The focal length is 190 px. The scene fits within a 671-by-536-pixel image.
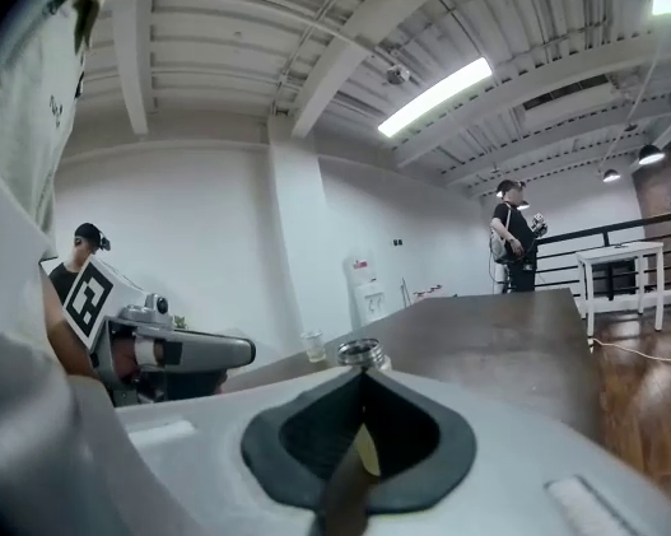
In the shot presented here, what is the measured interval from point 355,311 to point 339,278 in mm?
494

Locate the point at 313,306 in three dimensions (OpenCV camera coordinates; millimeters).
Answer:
(-208, 359, 1797)

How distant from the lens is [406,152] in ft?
8.822

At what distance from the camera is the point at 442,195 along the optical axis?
3766 mm

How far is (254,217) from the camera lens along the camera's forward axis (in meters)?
1.856

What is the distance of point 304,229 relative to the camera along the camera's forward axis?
1856mm

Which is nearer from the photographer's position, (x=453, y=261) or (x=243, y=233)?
(x=243, y=233)

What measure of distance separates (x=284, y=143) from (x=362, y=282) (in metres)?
1.720

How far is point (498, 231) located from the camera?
1239mm

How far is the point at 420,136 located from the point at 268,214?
8.094 ft

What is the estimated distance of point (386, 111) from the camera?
2.015 meters

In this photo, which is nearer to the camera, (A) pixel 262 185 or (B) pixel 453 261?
(A) pixel 262 185

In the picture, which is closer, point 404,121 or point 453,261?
point 404,121

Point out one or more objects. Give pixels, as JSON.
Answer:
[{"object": "bottle", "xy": [362, 354]}]

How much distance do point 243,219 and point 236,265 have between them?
0.449 meters

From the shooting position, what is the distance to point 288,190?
1.813 metres

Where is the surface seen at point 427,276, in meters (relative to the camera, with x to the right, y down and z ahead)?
(1.572, 0.147, 3.055)

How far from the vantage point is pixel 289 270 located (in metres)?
1.745
